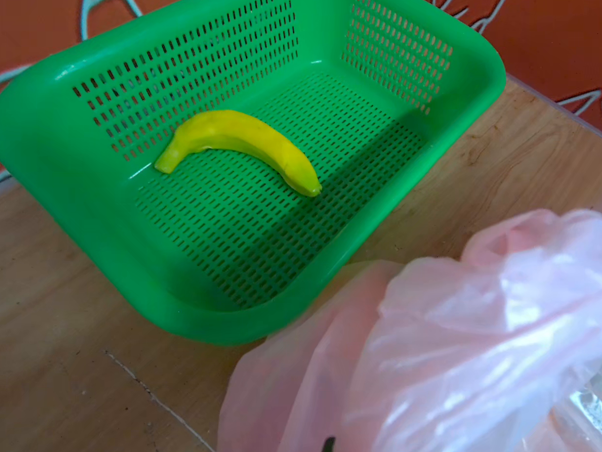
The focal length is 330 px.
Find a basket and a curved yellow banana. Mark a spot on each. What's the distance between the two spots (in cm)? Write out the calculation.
Basket: pixel (364, 73), depth ≈ 40.8 cm
Curved yellow banana: pixel (215, 129), depth ≈ 31.8 cm
Offset in the image plane ≈ 18.3 cm
Depth offset = 40.8 - 31.8 = 9.0 cm
Total distance = sqrt(offset in the image plane^2 + depth offset^2) = sqrt(18.3^2 + 9.0^2) = 20.4 cm
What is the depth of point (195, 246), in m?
0.29
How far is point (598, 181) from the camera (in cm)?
39.6
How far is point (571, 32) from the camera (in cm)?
46.1
